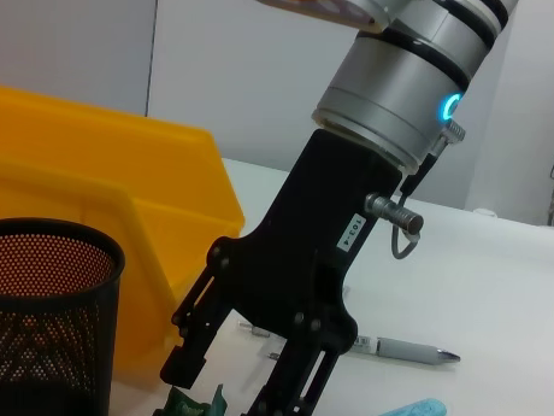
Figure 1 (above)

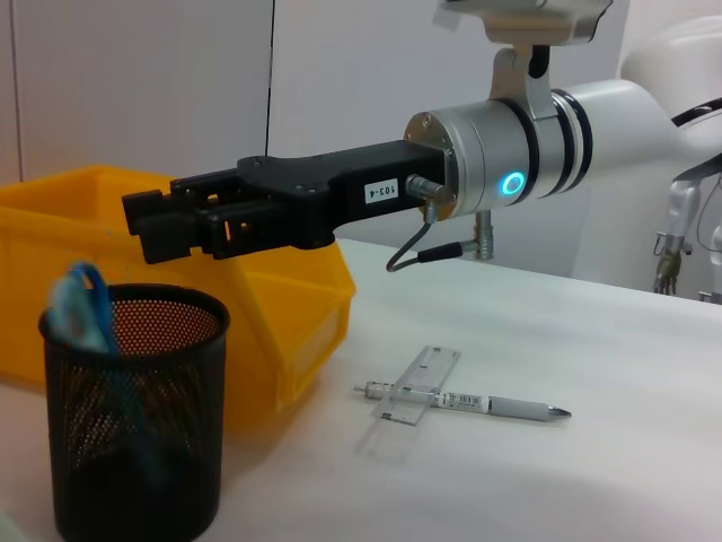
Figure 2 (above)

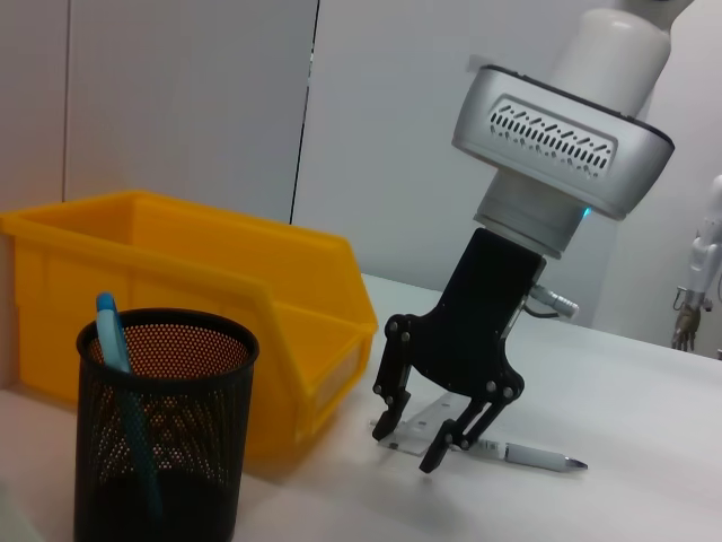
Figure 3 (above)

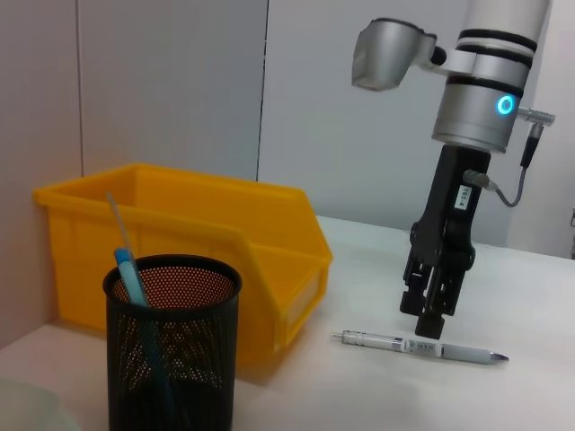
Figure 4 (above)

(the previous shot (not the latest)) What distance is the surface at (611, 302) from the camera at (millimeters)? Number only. 2406
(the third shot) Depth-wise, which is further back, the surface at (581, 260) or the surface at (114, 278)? surface at (581, 260)
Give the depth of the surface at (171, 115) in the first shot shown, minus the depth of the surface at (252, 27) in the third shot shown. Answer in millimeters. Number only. 198
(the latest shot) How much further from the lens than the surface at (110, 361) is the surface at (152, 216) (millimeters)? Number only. 78
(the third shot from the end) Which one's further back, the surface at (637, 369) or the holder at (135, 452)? surface at (637, 369)
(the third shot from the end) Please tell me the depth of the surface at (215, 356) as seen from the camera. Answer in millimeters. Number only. 309
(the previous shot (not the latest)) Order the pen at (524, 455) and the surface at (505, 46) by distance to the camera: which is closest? pen at (524, 455)
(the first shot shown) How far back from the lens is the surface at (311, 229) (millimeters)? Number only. 325
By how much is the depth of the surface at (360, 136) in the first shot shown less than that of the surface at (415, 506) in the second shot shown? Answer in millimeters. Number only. 50
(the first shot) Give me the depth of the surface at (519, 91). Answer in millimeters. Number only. 2375
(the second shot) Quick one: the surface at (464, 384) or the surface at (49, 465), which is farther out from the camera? surface at (464, 384)
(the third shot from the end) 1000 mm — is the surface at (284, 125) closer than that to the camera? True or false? true
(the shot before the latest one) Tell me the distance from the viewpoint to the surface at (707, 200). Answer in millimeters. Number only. 2173
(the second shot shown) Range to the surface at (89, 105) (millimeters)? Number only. 516
